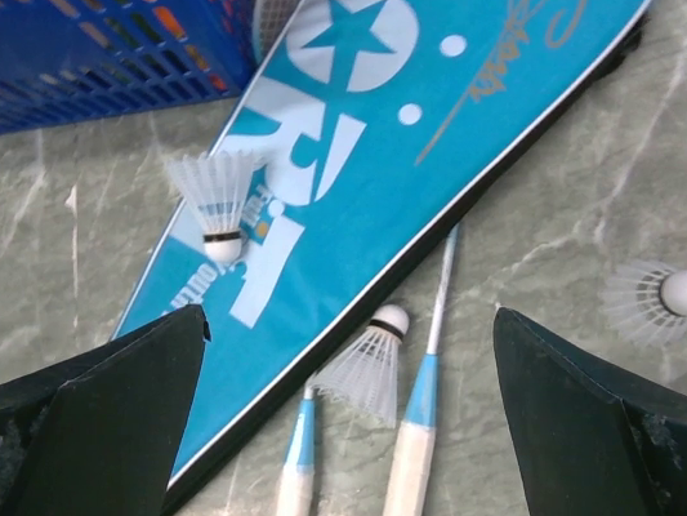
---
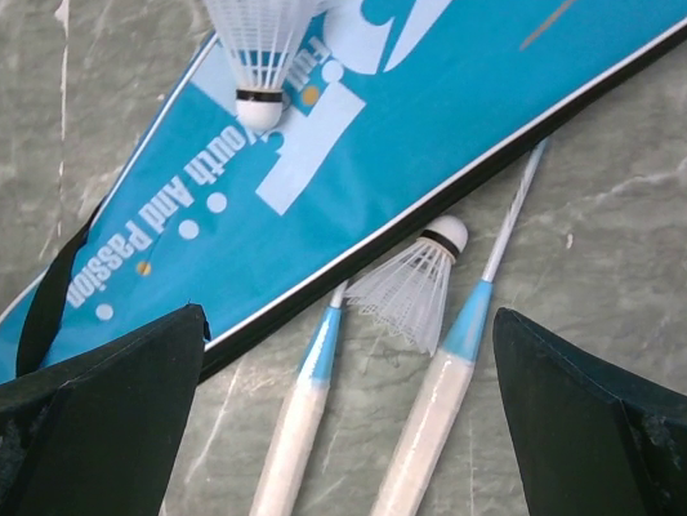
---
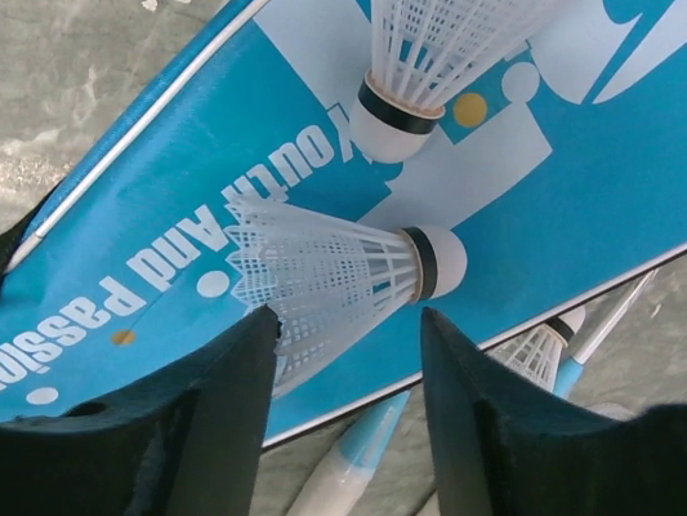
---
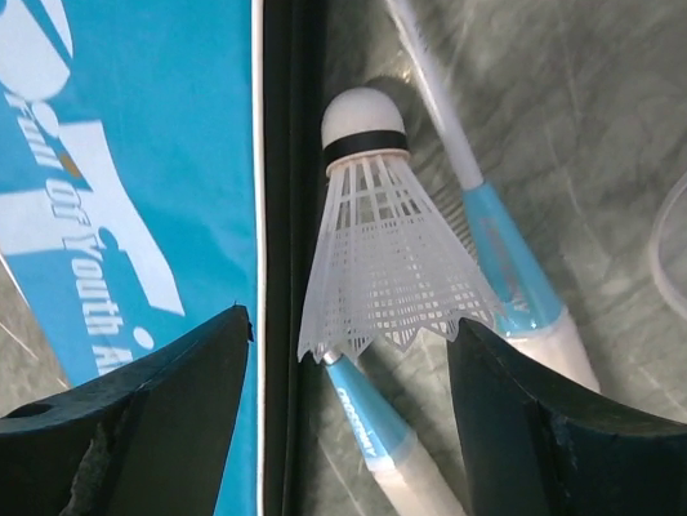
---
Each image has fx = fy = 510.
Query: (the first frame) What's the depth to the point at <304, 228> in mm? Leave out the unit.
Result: 369
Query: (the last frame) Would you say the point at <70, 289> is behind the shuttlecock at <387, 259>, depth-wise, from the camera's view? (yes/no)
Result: Yes.
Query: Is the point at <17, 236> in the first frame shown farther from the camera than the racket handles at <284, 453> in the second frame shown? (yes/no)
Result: Yes.
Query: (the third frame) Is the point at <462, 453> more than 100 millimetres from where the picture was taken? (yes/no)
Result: No.
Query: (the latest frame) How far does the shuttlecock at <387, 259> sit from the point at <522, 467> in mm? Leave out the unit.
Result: 74
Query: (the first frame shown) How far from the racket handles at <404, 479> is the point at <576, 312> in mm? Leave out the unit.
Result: 167
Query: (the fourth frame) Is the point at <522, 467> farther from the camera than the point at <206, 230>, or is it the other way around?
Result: point at <206, 230>
